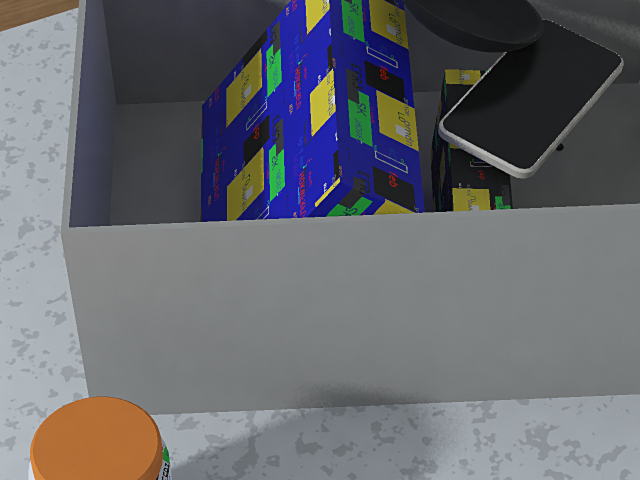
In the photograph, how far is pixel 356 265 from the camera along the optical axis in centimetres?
116.3

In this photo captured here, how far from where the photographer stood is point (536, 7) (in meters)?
1.406

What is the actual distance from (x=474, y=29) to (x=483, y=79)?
49 millimetres

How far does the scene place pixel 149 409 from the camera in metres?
1.253

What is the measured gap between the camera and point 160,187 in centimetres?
139.7

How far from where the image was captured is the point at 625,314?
47.35 inches

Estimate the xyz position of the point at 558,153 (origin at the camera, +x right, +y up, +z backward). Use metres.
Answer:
(0.172, 0.062, -1.411)

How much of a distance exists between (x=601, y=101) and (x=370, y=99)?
277 mm

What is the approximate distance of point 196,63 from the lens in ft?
4.702

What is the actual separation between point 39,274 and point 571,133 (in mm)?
398

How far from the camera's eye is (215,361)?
1221 mm

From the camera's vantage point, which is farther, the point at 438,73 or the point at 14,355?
the point at 438,73

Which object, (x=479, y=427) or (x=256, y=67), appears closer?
(x=479, y=427)

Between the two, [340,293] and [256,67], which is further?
[256,67]

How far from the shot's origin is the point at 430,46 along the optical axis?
1429 millimetres

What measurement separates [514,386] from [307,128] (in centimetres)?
21.1

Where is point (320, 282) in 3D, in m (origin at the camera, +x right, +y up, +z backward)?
(0.000, -0.025, -1.172)
